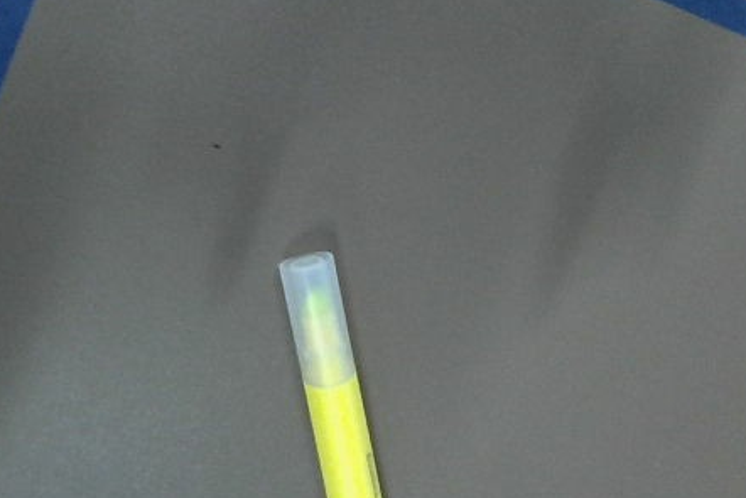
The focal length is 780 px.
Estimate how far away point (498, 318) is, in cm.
23.3
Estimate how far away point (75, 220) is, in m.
0.221
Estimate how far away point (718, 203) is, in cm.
23.5
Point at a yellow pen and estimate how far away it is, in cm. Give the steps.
Position in the image: (309, 277)
Opposite edges: (311, 421), (362, 411)
Size in pixels = √((362 − 311)² + (421 − 411)²) = 52 px
Physical size ≈ 1.5 cm
Depth = focal length × physical size ÷ size in pixels = 780 × 1.5 ÷ 52 = 22.5 cm
